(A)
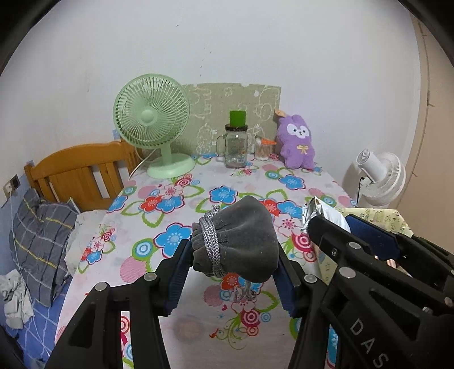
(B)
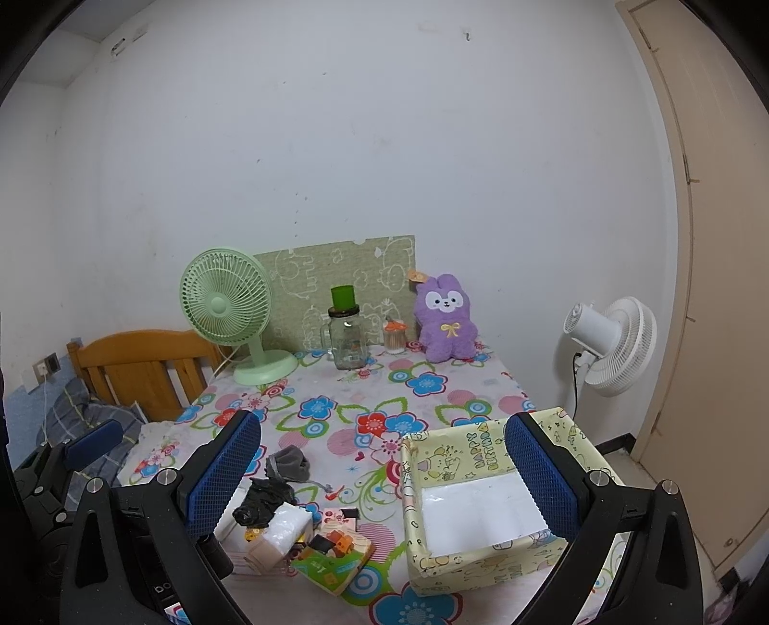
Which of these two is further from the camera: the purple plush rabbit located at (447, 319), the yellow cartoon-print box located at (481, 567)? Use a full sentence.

When the purple plush rabbit located at (447, 319) and the yellow cartoon-print box located at (481, 567) are compared by camera distance, the farther is the purple plush rabbit.

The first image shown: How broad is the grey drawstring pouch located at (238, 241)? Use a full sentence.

A grasp on the grey drawstring pouch located at (238, 241) requires a jaw opening of about 5.3 cm.

